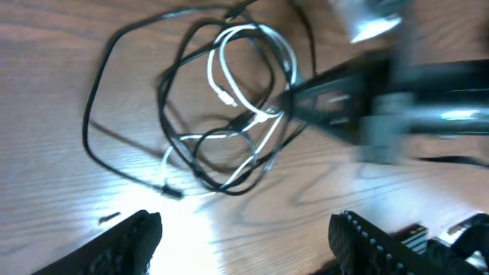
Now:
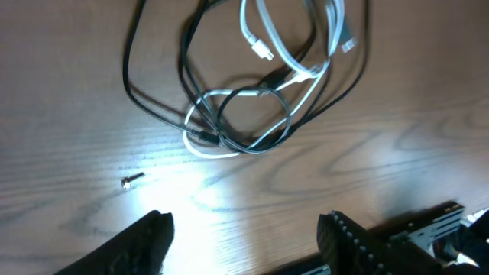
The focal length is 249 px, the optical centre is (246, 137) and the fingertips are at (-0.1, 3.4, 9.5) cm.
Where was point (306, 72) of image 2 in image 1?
[266, 114]
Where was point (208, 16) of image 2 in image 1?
[182, 70]
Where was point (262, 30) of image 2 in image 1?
[226, 83]
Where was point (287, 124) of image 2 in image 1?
[253, 161]
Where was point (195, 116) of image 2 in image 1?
[172, 157]
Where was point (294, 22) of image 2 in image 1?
[255, 74]
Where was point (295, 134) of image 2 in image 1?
[262, 169]
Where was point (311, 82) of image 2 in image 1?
[273, 121]
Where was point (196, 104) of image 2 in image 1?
[174, 144]
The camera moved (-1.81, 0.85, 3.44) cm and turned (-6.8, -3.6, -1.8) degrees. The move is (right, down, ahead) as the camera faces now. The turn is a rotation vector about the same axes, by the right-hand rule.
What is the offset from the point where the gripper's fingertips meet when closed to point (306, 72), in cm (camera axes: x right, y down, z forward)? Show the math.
In image 1: (266, 114)
Lens distortion: small
With the camera's turn undone = (266, 114) rotated by (6.8, 3.6, 1.8) degrees = (284, 84)
Disparity in x = 284 - 306 = -22 px
Pixels from centre = 284 - 246 = 38 px
Depth = (focal length * move right - pixels from centre * move ahead) / disparity = (249 * (-1.81) - 38 * 3.44) / (-22) = (-450.69 - 130.72) / (-22) = -581.41 / (-22) = 26.4 cm
Right of the camera = (x - centre x) * depth / focal length = (306 - 246) * 26.4 / 249 = 6.4 cm
Down from the camera = (y - centre y) * depth / focal length = (72 - 137) * 26.4 / 249 = -6.9 cm
From the fingertips = (right, down, depth) - fingertips = (6.4, -6.9, 26.4) - (-0.1, 3.4, 9.5) = (6.5, -10.3, 16.9) cm
Is that point where the fingertips would close? no
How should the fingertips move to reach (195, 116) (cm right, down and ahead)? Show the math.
In image 1: (172, 157)
Lens distortion: small
With the camera's turn undone = (172, 157) rotated by (6.8, 3.6, 1.8) degrees = (189, 125)
Disparity in y = 125 - 116 = 9 px, too small to triangulate
Estimated depth: about 25.9 cm
Right of the camera = (x - centre x) * depth / focal length = (195 - 246) * 25.9 / 249 = -5.3 cm
Down from the camera = (y - centre y) * depth / focal length = (116 - 137) * 25.9 / 249 = -2.2 cm
From the fingertips = (right, down, depth) - fingertips = (-5.3, -2.2, 25.9) - (-0.1, 3.4, 9.5) = (-5.2, -5.6, 16.4) cm
Is that point where the fingertips would close? no
